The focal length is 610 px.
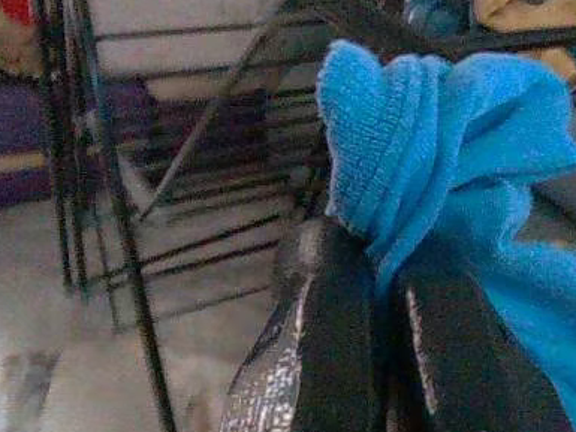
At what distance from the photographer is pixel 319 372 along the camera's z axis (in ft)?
0.21

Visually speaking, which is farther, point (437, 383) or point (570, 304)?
point (570, 304)

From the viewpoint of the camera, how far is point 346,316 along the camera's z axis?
0.230 feet

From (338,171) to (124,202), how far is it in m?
0.59

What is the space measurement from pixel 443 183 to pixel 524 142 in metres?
0.02

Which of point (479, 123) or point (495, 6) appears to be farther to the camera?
point (495, 6)

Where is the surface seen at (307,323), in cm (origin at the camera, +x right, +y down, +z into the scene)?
(0.2, 1.2, 6.8)

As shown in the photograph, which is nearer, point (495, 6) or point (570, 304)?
point (570, 304)

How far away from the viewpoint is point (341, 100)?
0.08 metres

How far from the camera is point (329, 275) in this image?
2.98 inches

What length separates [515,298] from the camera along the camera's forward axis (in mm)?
103

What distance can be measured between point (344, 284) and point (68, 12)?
0.77m

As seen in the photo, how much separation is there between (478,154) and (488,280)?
22mm

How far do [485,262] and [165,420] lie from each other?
0.61 m

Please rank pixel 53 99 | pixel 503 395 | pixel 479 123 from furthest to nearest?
pixel 53 99 > pixel 479 123 > pixel 503 395

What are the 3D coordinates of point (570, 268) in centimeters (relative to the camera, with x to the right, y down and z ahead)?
(4.8, 0.9, 10.1)

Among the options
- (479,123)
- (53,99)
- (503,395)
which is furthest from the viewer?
(53,99)

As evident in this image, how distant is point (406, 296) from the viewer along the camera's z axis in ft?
0.24

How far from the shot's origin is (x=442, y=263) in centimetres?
7.9

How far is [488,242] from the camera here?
0.300 feet

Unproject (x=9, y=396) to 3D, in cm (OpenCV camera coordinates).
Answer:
(-46.8, 30.5, 105.7)

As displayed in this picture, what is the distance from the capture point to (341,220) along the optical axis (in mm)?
85
